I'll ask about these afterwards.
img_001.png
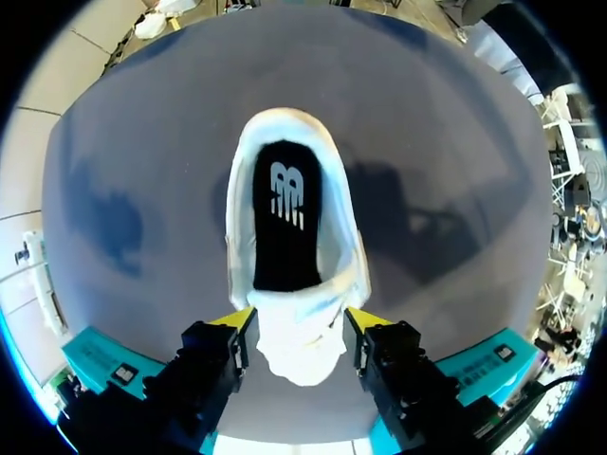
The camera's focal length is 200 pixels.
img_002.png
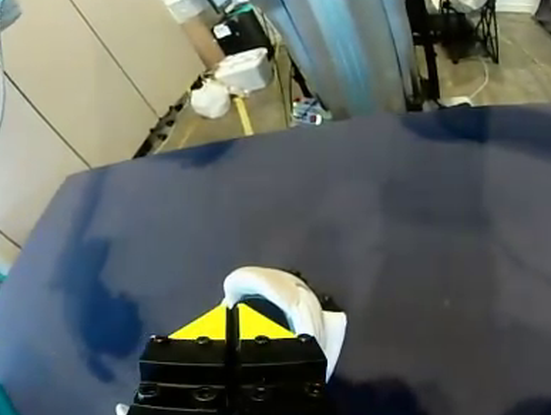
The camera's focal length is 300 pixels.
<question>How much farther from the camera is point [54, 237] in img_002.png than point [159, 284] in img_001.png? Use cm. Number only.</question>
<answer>38.3</answer>
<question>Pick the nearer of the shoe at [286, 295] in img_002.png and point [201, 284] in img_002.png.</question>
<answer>shoe at [286, 295] in img_002.png</answer>
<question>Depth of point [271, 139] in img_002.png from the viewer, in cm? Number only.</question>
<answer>49.2</answer>
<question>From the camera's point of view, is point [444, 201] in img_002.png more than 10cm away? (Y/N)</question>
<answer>Y</answer>
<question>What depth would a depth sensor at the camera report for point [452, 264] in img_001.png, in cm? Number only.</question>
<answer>22.9</answer>
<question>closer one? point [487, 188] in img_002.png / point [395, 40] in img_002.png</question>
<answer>point [487, 188] in img_002.png</answer>
